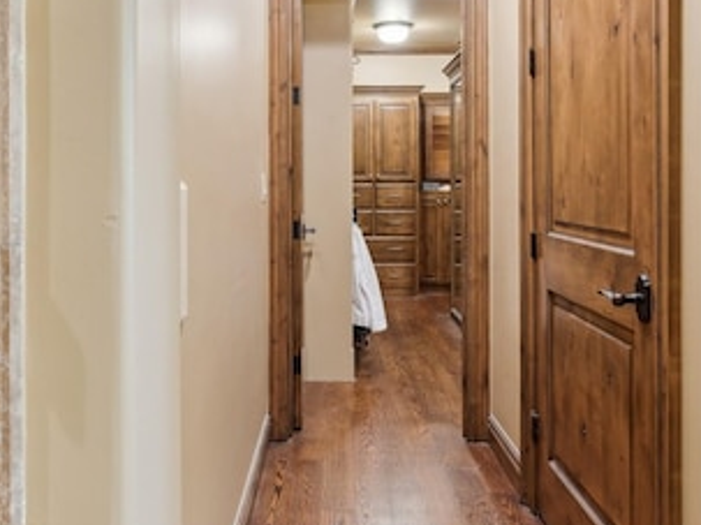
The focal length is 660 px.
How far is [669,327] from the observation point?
1.48 metres

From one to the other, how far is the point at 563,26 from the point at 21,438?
1934mm

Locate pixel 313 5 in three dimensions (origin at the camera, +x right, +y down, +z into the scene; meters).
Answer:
(-0.22, -1.49, 3.69)

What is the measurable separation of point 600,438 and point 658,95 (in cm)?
92

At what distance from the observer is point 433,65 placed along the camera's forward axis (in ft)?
24.5

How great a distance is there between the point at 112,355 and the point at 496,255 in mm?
2394

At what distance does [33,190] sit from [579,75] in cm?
169

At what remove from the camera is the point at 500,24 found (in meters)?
2.72

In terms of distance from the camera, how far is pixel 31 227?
627mm

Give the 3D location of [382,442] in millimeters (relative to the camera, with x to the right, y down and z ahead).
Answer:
(133, 793, 3062)

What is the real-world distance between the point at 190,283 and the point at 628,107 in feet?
3.67

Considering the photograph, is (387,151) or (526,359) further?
(387,151)

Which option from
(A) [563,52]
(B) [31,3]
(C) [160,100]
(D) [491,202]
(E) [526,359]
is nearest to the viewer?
(B) [31,3]

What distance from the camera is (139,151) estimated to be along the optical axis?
69 centimetres

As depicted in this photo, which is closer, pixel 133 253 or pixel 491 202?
pixel 133 253

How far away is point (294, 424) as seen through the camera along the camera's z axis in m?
3.15

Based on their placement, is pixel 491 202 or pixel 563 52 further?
pixel 491 202

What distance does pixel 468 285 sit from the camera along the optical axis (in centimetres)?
308

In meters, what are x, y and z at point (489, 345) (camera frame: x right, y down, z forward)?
(0.61, 0.36, 3.06)

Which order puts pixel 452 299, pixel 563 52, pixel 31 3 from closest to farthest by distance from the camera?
1. pixel 31 3
2. pixel 563 52
3. pixel 452 299

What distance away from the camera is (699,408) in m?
1.42

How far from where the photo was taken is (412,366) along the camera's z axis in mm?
4393

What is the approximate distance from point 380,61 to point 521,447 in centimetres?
574
